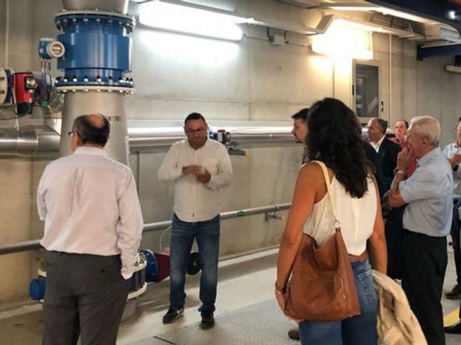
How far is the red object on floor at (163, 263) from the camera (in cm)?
468.0
